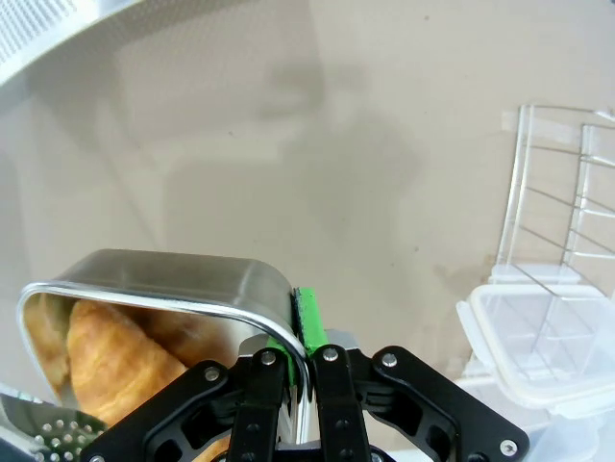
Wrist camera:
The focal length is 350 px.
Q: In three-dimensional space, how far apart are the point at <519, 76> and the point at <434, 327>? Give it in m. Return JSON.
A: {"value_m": 0.260}
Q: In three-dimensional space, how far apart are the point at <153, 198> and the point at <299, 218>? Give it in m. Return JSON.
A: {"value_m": 0.136}
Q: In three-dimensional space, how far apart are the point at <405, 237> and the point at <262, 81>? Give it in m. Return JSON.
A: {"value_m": 0.183}
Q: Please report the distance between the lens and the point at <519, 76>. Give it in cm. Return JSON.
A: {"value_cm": 26.4}
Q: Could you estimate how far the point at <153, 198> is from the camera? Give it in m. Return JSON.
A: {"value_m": 0.297}
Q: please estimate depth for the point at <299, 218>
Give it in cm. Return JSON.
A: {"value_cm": 30.0}
